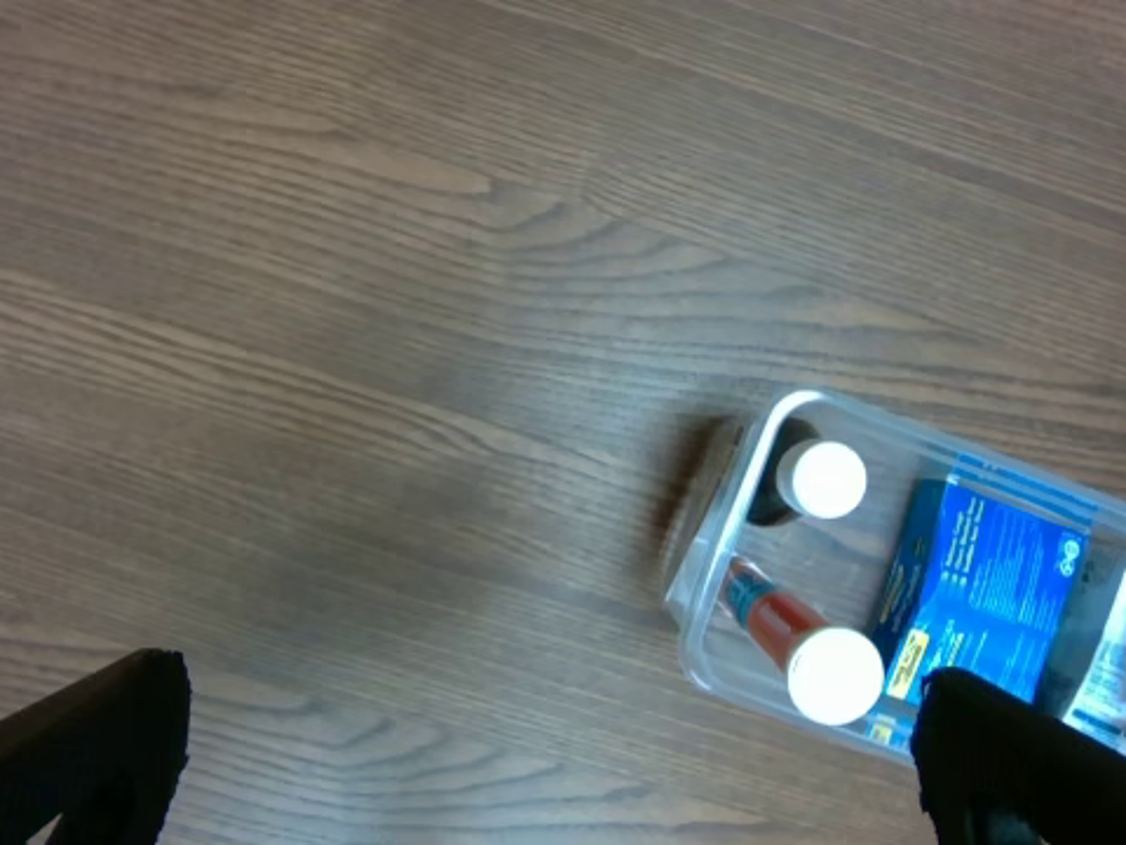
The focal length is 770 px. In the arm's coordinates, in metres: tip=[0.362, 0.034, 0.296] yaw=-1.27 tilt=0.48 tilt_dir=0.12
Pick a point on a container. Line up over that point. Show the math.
Container: at (824, 555)
Spot straight below the gripper: (492, 495)
Gap right in the image ≈ 0.179 m
Gap up in the image ≈ -0.031 m
Image right, in the arm's axes = (cos(yaw), sin(yaw)) = (cos(-1.27), sin(-1.27)) = (0.296, -0.955)
Image up, in the arm's axes = (-sin(yaw), cos(yaw)) = (0.955, 0.296)
Move = gap right × image right + gap up × image up = 0.179 × (0.296, -0.955) + (-0.031) × (0.955, 0.296) = (0.023, -0.180) m
Target = tip + move = (0.362, 0.034) + (0.023, -0.180) = (0.385, -0.146) m
Distance to move = √(0.023² + (-0.180)²) = 0.181 m
Lined up to begin with (within 0.02 m)? 0.181 ≥ 0.02, so no
